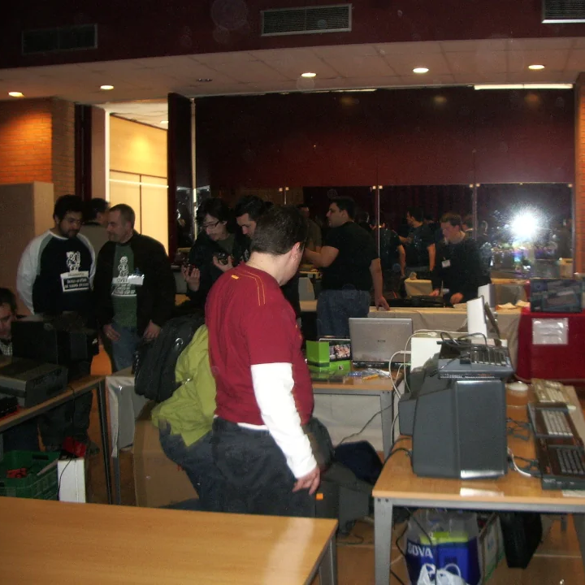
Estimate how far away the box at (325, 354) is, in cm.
411.8
